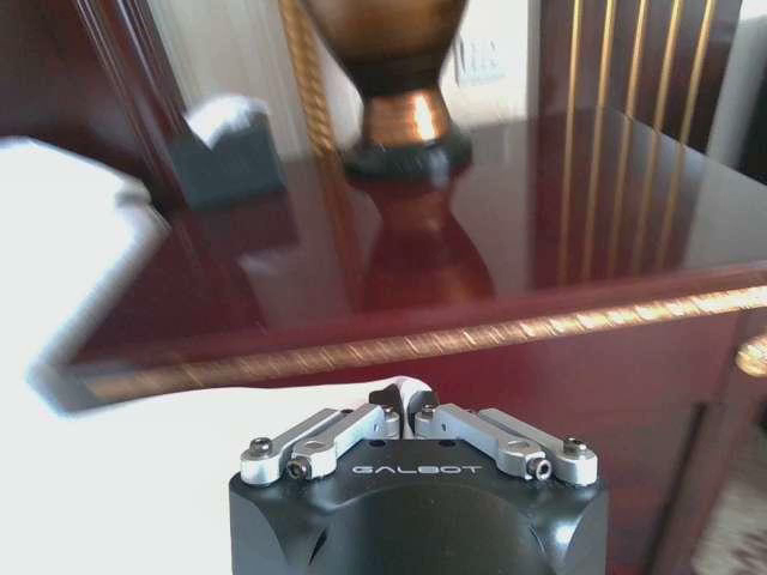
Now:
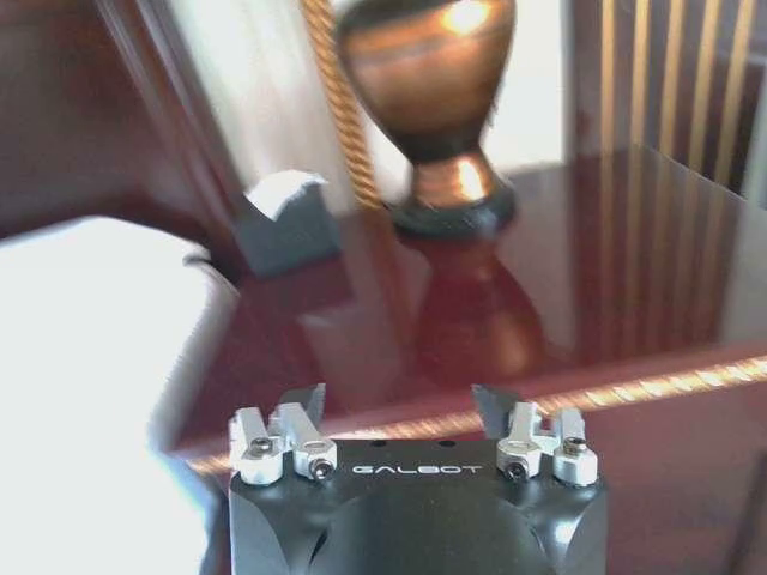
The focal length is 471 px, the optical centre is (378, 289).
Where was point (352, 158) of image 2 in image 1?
[310, 103]
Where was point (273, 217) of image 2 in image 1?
[210, 140]
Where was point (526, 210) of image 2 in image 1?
[484, 159]
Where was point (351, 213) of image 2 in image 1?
[303, 159]
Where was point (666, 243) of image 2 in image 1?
[622, 190]
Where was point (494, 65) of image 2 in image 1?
out of view
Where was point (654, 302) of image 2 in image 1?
[603, 240]
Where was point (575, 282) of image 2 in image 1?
[525, 221]
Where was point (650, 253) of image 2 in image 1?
[604, 198]
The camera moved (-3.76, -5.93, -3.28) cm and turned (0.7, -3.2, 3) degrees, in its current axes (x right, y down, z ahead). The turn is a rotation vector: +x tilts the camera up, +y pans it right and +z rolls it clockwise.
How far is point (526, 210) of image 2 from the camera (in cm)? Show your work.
Match in image 1: (484, 159)
Lens distortion: small
Without the rotation = (484, 159) rotated by (-0.7, 3.2, -3) degrees = (505, 157)
Parallax in y = 157 - 210 = -53 px
Pixels from centre = 157 - 289 = -132 px
Depth = (focal length * move down - pixels from centre * move ahead) / parallax = (471 * (-5.93) - (-132) * (-3.28)) / (-53) = (-2793.03 - 432.96) / (-53) = -3225.99 / (-53) = 60.9 cm
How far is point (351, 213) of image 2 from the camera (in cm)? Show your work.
Match in image 1: (303, 159)
Lens distortion: small
Without the rotation = (303, 159) rotated by (-0.7, 3.2, -3) degrees = (323, 170)
Parallax in y = 170 - 213 = -43 px
Pixels from centre = 170 - 289 = -119 px
Depth = (focal length * move down - pixels from centre * move ahead) / parallax = (471 * (-5.93) - (-119) * (-3.28)) / (-43) = (-2793.03 - 390.32) / (-43) = -3183.35 / (-43) = 74.0 cm
